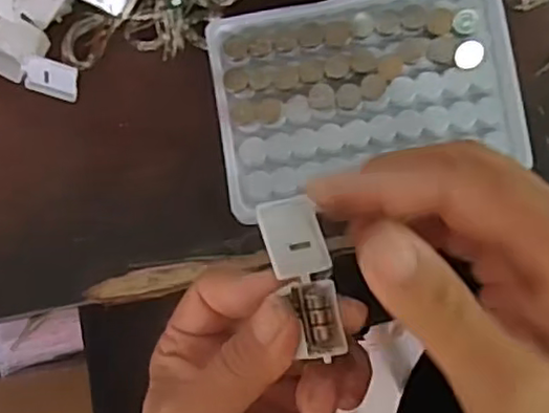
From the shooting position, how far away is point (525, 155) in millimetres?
310

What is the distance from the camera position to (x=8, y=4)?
1.051ft

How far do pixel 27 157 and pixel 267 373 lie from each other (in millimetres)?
193

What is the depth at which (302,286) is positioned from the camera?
225 millimetres

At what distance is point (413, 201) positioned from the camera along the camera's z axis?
21.7 centimetres

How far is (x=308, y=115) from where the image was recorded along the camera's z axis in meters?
0.32

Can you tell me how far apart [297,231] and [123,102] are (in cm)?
15.1

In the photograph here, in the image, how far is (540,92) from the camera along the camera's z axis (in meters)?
0.34

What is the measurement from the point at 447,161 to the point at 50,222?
20.7cm

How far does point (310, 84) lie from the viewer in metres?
0.32

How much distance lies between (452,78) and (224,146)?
105 mm

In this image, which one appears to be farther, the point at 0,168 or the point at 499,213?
the point at 0,168

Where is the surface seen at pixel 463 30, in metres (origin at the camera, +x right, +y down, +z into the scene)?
(0.081, -0.076, 0.318)

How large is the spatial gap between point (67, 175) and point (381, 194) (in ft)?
0.60

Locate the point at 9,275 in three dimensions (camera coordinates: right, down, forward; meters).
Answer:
(-0.137, 0.035, 0.327)

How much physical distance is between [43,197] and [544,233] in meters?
0.24

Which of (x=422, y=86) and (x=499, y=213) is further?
(x=422, y=86)

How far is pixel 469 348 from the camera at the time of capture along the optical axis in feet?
0.62

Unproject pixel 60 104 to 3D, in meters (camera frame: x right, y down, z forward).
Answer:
(-0.111, -0.053, 0.339)

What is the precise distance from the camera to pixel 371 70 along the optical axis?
31.5cm
